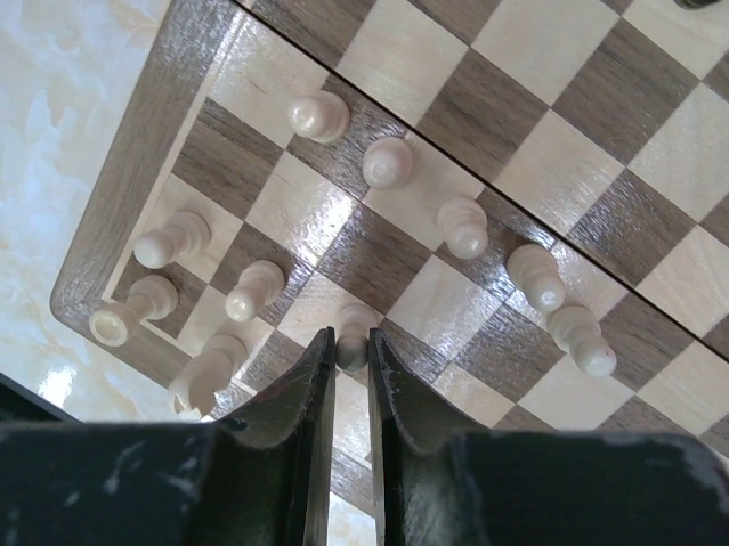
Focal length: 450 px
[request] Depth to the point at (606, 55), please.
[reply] I'd estimate 13.0 cm.
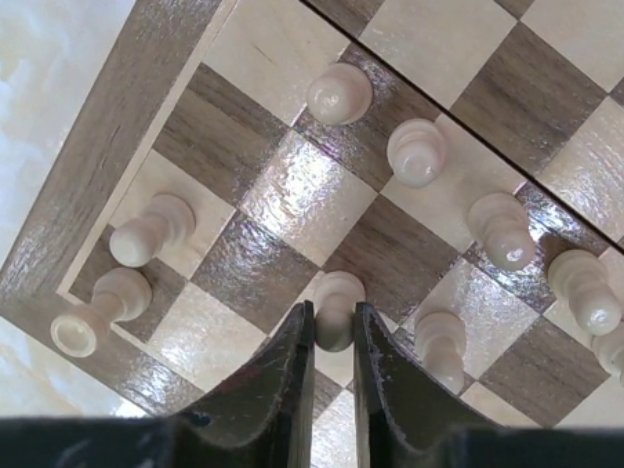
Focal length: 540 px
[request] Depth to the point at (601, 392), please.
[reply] I'd estimate 16.2 cm.
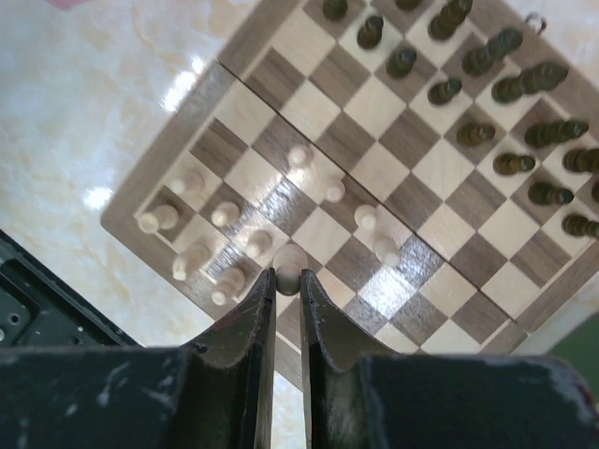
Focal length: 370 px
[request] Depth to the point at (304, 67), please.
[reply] I'd estimate 23.8 cm.
